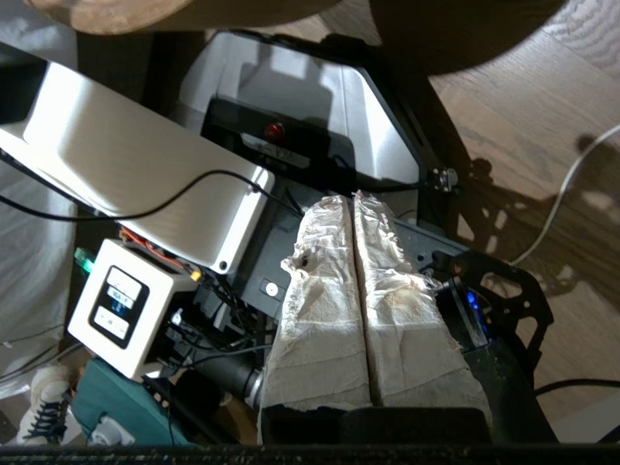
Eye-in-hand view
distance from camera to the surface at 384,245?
9.9 cm
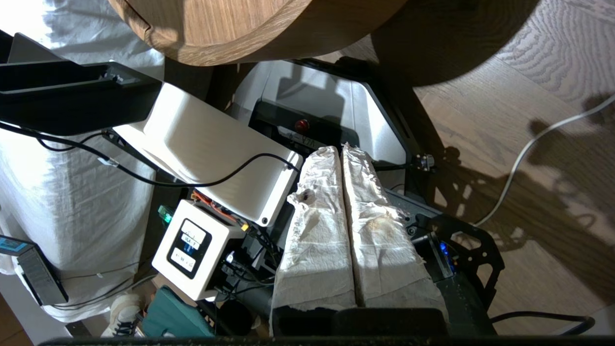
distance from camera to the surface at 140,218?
118.0 cm
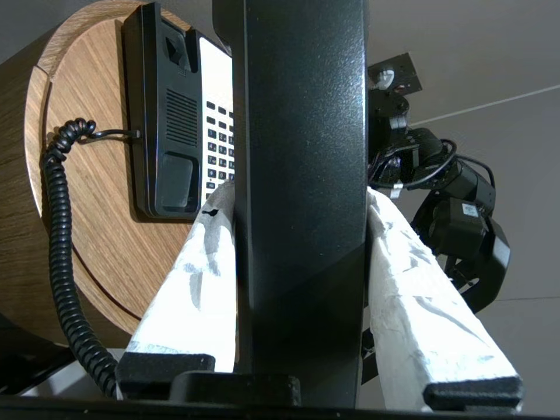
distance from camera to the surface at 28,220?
27.6 cm
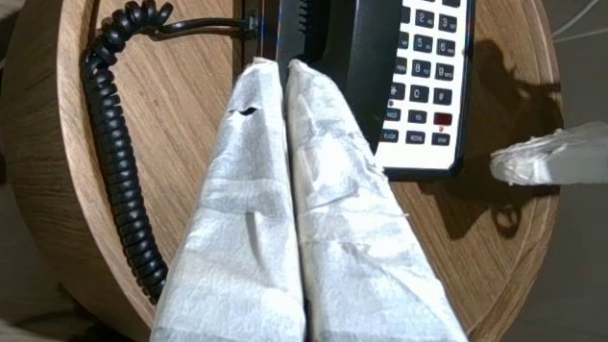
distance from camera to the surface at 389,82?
32.5 cm
